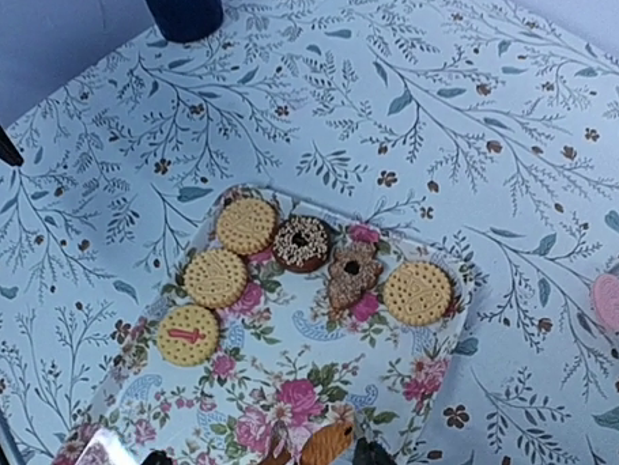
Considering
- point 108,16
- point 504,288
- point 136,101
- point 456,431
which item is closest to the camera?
point 456,431

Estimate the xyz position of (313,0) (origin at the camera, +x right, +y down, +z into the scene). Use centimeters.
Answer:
(0.9, -29.0, 53.2)

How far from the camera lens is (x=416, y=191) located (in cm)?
37.4

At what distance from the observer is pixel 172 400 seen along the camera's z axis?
30.5 cm

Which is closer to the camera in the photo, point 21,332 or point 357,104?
point 21,332

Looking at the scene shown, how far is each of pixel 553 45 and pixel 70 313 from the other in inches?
22.27

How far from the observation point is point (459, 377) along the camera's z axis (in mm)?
296

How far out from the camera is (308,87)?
45.0 centimetres

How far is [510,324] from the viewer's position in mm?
310

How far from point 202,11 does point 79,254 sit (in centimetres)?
30.9

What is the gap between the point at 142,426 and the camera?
29.7 cm

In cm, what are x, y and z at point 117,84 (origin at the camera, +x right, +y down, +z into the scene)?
(-22.4, -17.4, 49.4)

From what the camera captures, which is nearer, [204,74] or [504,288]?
[504,288]

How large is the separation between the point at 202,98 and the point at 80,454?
1.173 ft

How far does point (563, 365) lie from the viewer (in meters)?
0.289

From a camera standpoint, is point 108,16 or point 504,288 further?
point 108,16

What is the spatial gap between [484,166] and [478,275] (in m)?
0.103

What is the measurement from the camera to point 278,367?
0.311m

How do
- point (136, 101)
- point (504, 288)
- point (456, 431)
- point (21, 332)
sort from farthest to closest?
point (136, 101) > point (21, 332) > point (504, 288) > point (456, 431)

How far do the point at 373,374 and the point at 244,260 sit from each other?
13.2 centimetres

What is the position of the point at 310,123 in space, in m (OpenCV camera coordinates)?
(0.002, -0.102, 0.425)

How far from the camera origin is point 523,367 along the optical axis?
0.961 feet

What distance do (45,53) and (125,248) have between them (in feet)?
1.171
